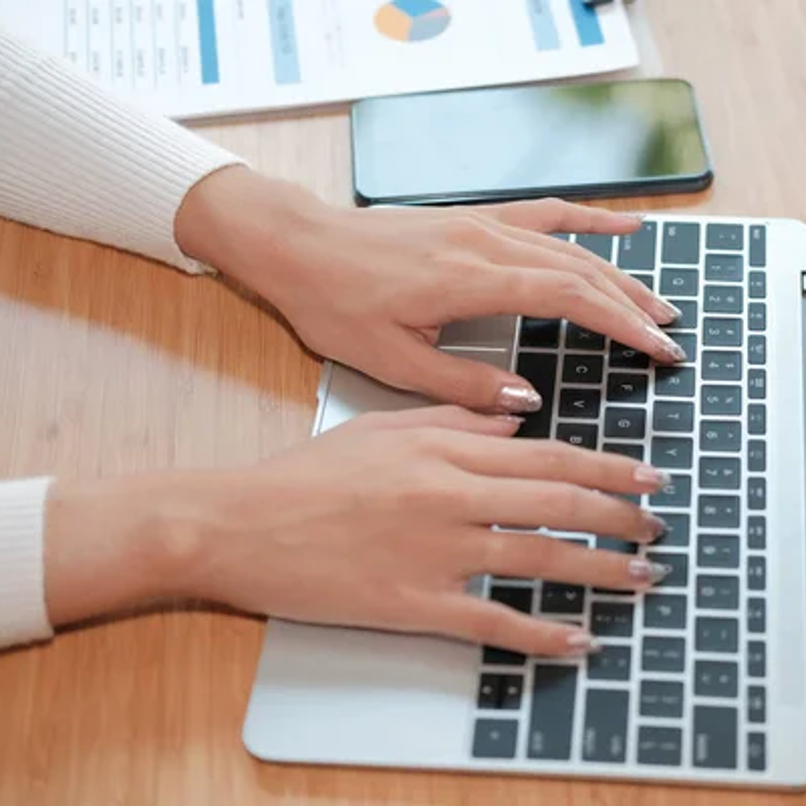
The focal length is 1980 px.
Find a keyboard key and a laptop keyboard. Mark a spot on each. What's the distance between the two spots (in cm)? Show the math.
Keyboard key: at (553, 712), depth ≈ 84.9 cm
Laptop keyboard: at (710, 496), depth ≈ 92.2 cm
Gap in the image plane ≈ 11.5 cm
Depth gap = 92.2 - 84.9 = 7.3 cm
Straight-line distance = √(gap in the image plane² + depth gap²) = √(11.5² + 7.3²) = 13.6 cm
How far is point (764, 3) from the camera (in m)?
1.159
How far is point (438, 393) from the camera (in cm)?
95.2
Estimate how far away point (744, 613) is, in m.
0.881
